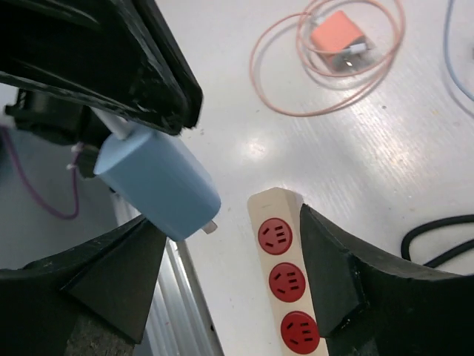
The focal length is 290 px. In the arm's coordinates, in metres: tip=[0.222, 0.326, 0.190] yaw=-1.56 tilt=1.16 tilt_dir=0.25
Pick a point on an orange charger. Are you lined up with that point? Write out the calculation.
Orange charger: at (338, 33)
Where the gripper would land if lowered straight down: (232, 212)
Offset right in the image ≈ 0.037 m
Offset up in the image ≈ 0.197 m
Image right, in the arm's axes = (cos(yaw), sin(yaw)) = (cos(-1.56), sin(-1.56)) = (0.011, -1.000)
Image up, in the arm's axes = (-sin(yaw), cos(yaw)) = (1.000, 0.011)
Move = offset right × image right + offset up × image up = 0.037 × (0.011, -1.000) + 0.197 × (1.000, 0.011) = (0.197, -0.035) m
New position = tip + move = (0.222, 0.326) + (0.197, -0.035) = (0.419, 0.291) m
Length of the move = √(0.197² + (-0.035)²) = 0.200 m
Lined up (within 0.02 m)? 0.200 ≥ 0.02, so no
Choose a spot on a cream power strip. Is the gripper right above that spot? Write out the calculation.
Cream power strip: at (274, 208)
Where the gripper would land if lowered straight down: (232, 212)
Offset right in the image ≈ -0.040 m (measured parallel to the ground, though from here the point appears right of the landing spot)
Offset up in the image ≈ 0.019 m
Image right, in the arm's axes = (cos(yaw), sin(yaw)) = (cos(-1.56), sin(-1.56)) = (0.011, -1.000)
Image up, in the arm's axes = (-sin(yaw), cos(yaw)) = (1.000, 0.011)
Move = offset right × image right + offset up × image up = -0.040 × (0.011, -1.000) + 0.019 × (1.000, 0.011) = (0.019, 0.040) m
New position = tip + move = (0.222, 0.326) + (0.019, 0.040) = (0.241, 0.366) m
Length of the move = √(0.019² + 0.040²) = 0.044 m
Lined up (within 0.02 m)? 0.044 ≥ 0.02, so no
